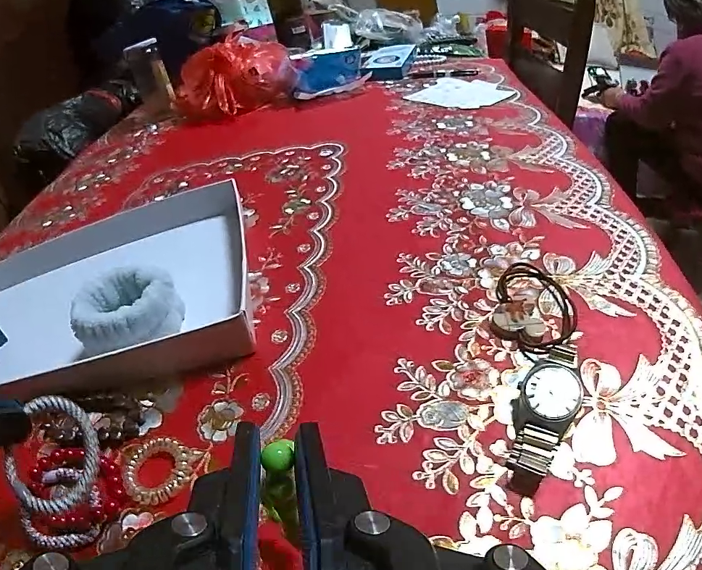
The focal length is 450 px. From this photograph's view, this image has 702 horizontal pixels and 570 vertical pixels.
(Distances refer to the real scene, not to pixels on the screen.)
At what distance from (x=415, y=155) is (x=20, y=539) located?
49.4cm

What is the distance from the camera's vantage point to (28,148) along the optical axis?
0.793 m

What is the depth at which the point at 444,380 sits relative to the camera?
24.3 centimetres

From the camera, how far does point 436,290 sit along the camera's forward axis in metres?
0.302

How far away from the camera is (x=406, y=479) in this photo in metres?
0.199

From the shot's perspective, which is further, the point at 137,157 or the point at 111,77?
the point at 111,77

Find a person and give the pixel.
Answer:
[698,98]

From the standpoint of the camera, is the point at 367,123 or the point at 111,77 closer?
the point at 367,123

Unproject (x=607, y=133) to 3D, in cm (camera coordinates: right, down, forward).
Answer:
(97.1, -56.4, 139.6)

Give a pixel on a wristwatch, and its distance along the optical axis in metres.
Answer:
[549, 400], 0.209 metres

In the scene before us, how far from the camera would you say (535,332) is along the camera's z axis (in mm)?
254

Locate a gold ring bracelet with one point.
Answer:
(159,468)

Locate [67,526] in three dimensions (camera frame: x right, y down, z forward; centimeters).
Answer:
(-14.9, 13.1, 17.9)

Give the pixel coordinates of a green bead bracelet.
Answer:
(278,457)

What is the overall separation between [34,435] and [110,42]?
910 mm

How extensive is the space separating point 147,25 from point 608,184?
910 mm

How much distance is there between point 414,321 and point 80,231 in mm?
350

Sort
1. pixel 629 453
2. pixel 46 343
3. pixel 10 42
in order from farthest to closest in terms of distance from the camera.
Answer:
pixel 10 42 → pixel 46 343 → pixel 629 453

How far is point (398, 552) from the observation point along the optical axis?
0.211 feet

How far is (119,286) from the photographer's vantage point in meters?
0.285

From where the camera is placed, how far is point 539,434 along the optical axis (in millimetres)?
199

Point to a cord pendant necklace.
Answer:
(527, 302)
